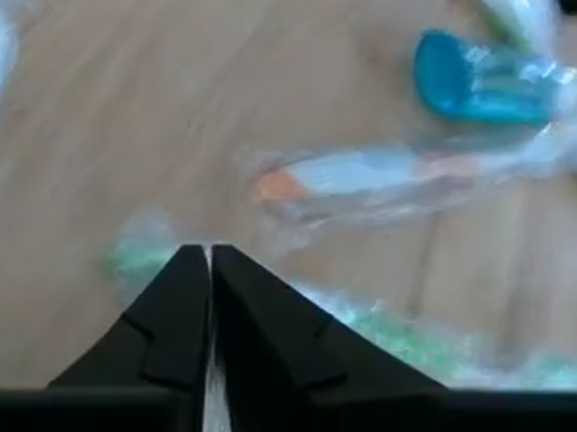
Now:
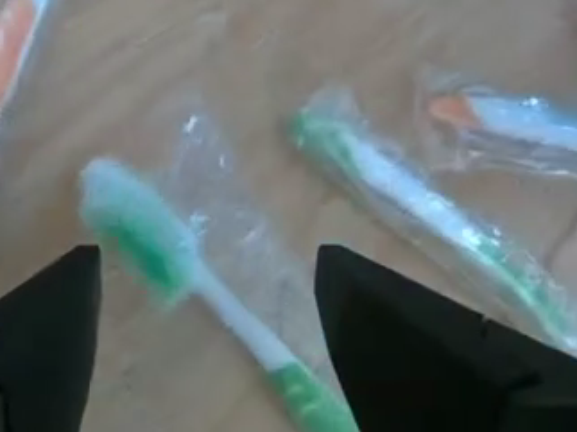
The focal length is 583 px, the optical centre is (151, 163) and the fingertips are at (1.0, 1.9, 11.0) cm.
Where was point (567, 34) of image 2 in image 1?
[364, 67]
